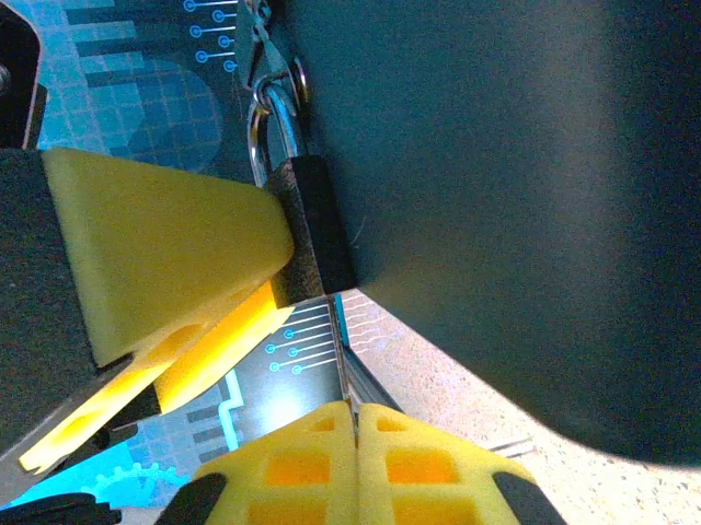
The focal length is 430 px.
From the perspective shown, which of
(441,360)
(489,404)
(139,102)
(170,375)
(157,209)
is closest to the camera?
(157,209)

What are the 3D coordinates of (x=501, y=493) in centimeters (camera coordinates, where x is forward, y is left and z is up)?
(5.8, -2.0, -3.1)

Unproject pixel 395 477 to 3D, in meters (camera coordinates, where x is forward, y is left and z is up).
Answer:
(0.071, -0.007, -0.035)

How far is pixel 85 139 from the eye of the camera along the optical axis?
643 mm

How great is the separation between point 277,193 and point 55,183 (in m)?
0.041

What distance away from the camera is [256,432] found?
2.667ft

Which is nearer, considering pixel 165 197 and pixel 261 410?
pixel 165 197

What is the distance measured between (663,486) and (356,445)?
17.8 cm

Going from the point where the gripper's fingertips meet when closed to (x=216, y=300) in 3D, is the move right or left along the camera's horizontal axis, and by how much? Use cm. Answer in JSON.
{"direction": "left", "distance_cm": 2.4}

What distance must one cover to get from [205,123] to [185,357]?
66.1 centimetres

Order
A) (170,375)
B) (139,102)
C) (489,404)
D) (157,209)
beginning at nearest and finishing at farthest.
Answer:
(157,209) → (170,375) → (489,404) → (139,102)

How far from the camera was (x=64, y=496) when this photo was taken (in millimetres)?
342

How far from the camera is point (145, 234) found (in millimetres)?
67

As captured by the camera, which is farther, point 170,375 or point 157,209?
point 170,375

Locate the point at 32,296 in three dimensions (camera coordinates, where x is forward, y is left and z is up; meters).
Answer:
(0.062, 0.047, -0.004)

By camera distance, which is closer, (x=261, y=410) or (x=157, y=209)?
(x=157, y=209)

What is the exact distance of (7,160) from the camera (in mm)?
65

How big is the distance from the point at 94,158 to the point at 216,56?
709 mm

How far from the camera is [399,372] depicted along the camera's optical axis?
0.494 metres

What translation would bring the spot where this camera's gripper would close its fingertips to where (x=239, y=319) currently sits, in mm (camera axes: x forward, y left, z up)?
(17, 30, 21)

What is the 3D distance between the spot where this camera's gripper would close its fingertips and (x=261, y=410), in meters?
0.772

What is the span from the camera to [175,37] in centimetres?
65.3

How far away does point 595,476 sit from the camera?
0.215 metres

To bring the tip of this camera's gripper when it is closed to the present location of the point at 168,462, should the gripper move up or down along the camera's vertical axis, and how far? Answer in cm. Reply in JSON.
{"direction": "down", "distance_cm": 32.0}

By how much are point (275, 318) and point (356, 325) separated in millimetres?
535

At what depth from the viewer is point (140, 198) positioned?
6.8cm

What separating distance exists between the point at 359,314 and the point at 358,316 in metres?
0.012
